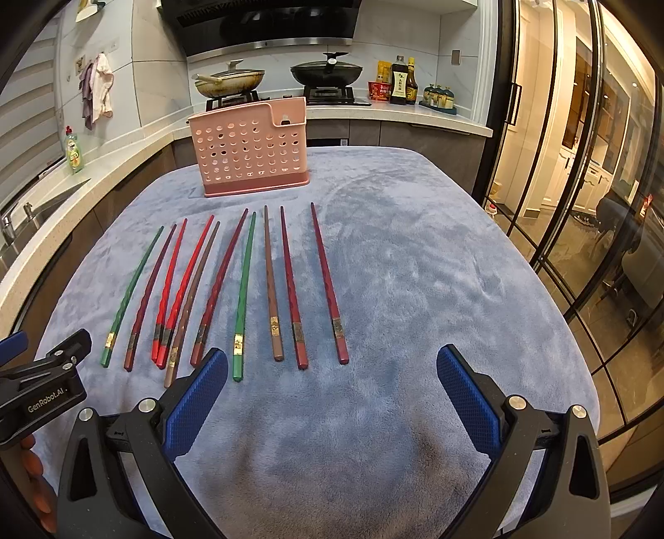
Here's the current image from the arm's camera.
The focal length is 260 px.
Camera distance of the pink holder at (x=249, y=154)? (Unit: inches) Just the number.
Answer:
13.8
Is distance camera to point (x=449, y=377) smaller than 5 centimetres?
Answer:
No
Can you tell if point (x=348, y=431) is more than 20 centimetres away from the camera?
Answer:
No
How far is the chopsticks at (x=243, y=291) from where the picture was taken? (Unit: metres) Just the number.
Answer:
0.235
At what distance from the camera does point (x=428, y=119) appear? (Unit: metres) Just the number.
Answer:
0.816
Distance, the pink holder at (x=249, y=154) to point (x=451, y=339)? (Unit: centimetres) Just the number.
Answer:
36.9
